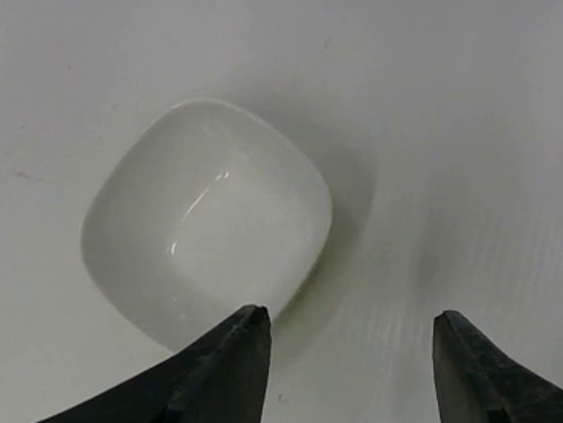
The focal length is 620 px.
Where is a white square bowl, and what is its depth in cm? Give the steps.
Pixel: (206, 222)
Edges: (132, 324), (281, 133)
Apparent span = √((281 − 132)² + (324 − 133)²) = 242 px
True span ≈ 11.7 cm
Distance from the camera = focal length × true span / apparent span = 620 × 11.7 / 242 = 30.0 cm
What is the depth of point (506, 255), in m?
0.278
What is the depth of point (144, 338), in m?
0.302
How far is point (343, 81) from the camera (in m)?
0.308
